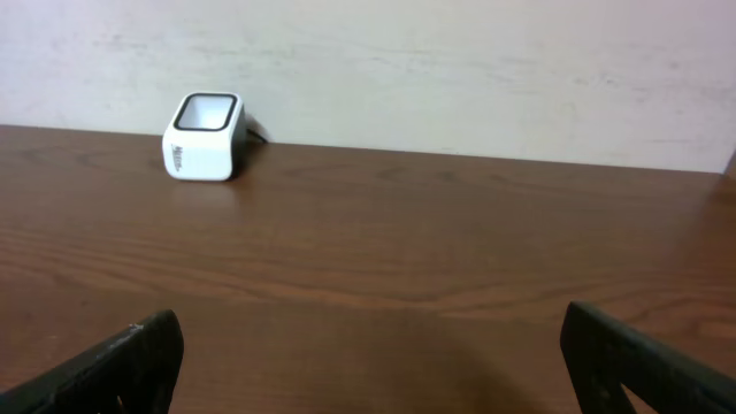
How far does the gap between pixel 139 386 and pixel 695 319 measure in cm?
41.2

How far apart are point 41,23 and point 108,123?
0.16 meters

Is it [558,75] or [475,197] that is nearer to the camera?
[475,197]

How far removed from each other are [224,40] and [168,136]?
17.1cm

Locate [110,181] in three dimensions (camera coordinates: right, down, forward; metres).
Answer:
(-0.329, -0.032, 0.479)

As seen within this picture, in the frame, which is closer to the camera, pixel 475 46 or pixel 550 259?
pixel 550 259

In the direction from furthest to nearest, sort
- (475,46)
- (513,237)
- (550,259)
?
(475,46), (513,237), (550,259)

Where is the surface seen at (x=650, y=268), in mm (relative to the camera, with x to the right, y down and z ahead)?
(288, 64, 372)

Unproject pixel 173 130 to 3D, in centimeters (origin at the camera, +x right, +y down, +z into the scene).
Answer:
(-24.1, -9.4, 46.7)

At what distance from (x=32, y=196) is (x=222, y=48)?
0.30m

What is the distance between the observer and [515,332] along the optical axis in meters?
0.30

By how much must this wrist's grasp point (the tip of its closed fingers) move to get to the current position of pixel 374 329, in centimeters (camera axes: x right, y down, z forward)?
(0.8, 6.3, 20.0)

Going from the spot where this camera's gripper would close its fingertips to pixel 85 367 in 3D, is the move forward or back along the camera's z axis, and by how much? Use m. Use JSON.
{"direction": "back", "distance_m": 0.028}

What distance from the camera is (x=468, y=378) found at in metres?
0.26

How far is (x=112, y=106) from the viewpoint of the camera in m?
0.60

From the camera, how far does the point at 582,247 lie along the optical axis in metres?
0.40

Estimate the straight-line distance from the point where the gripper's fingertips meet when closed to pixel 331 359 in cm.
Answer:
19.3

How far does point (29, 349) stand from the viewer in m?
0.27

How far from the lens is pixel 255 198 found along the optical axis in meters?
0.46

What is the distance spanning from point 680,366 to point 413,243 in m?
0.33

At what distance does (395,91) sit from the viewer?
0.55 m

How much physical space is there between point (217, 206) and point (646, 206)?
0.54 metres

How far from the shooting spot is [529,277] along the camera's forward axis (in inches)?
13.89

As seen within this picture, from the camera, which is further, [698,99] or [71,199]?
[698,99]

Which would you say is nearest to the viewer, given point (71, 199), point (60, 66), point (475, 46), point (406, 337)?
point (406, 337)

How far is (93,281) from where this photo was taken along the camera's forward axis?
12.86 inches

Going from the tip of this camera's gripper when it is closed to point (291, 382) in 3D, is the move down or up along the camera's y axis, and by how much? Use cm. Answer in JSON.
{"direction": "down", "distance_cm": 8.6}
